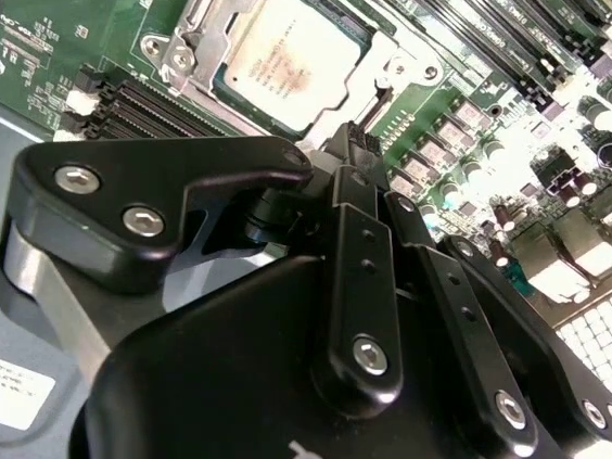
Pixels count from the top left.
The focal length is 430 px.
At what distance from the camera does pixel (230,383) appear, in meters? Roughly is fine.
Approx. 0.06m.
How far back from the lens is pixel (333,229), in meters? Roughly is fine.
Approx. 0.10m.
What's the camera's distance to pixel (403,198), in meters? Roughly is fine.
Approx. 0.14m.
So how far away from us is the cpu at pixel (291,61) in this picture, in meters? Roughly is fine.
Approx. 0.16m.
